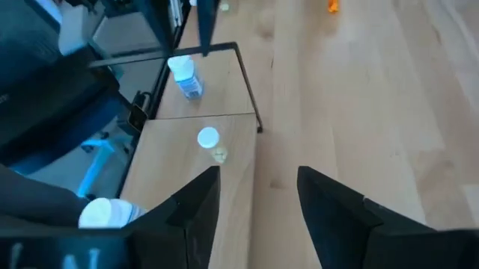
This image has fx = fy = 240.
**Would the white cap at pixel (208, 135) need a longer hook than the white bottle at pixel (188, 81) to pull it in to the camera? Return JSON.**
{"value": "no"}

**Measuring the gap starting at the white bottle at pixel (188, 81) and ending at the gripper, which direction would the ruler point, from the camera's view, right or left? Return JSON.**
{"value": "right"}

